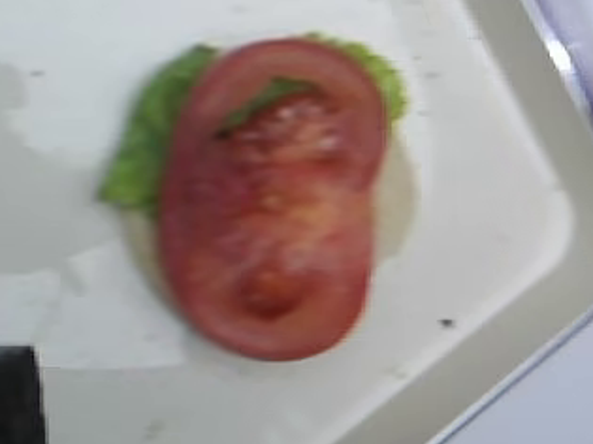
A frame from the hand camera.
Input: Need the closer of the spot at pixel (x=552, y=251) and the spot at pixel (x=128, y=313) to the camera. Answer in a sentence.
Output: Of the two, the spot at pixel (x=552, y=251) and the spot at pixel (x=128, y=313), the one nearest the camera is the spot at pixel (x=128, y=313).
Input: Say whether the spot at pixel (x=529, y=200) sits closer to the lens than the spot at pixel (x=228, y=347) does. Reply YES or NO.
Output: NO.
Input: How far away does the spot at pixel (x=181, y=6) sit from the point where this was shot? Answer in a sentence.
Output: From where the picture was taken, the spot at pixel (x=181, y=6) is about 27.4 centimetres away.
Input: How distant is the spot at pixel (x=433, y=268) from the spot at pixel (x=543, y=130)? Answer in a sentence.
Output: As the crow flies, the spot at pixel (x=543, y=130) to the spot at pixel (x=433, y=268) is 6.1 centimetres.
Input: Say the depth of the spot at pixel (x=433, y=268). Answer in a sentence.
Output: The distance from the camera to the spot at pixel (x=433, y=268) comes out to 31.1 centimetres.
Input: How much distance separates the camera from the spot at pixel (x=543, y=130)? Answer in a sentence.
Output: The depth of the spot at pixel (x=543, y=130) is 31.4 centimetres.
